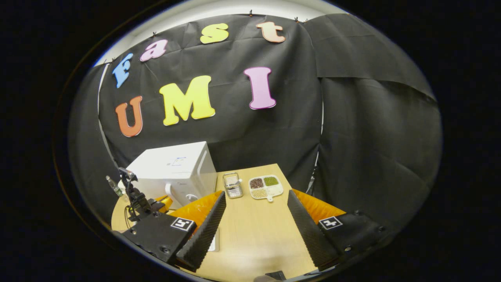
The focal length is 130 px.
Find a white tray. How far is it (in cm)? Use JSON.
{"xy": [274, 190], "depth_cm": 56.5}
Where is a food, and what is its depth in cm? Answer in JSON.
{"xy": [256, 182], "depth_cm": 63.9}
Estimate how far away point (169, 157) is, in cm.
47.8
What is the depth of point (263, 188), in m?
0.59
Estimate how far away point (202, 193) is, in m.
0.42
